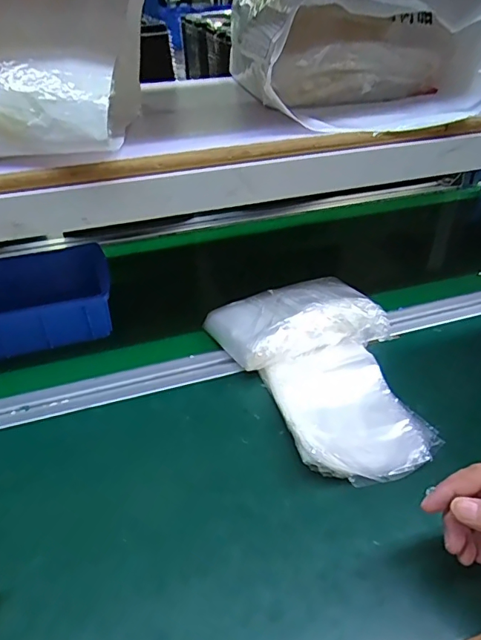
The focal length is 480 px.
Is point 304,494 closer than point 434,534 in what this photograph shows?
No

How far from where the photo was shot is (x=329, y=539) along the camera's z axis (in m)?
0.376

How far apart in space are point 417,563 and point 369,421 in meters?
0.129

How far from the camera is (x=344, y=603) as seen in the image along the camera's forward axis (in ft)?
1.108

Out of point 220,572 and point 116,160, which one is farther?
point 116,160

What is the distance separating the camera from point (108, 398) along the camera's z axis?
1.640ft

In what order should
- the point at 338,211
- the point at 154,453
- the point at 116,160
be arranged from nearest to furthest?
the point at 116,160, the point at 154,453, the point at 338,211

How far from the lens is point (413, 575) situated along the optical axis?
13.84 inches

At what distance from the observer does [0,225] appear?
401 mm

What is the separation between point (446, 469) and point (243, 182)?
32.1 centimetres

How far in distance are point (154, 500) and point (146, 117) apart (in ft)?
1.372

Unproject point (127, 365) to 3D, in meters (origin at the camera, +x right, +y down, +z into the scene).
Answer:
(-0.131, 0.053, 0.563)

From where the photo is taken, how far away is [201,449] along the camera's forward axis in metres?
0.451

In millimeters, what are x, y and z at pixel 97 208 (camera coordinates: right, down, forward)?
(-122, -95, 414)

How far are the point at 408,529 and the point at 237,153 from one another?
342 millimetres

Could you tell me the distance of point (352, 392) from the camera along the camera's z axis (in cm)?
48.4

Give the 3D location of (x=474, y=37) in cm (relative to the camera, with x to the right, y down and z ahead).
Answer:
(21.9, -26.4, 44.3)

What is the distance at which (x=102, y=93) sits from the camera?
360 mm

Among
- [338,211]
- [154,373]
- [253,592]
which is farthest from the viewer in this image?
[338,211]

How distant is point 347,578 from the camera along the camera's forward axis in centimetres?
35.1

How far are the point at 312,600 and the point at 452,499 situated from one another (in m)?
0.121

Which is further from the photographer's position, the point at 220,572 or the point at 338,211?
the point at 338,211

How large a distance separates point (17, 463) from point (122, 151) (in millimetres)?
294
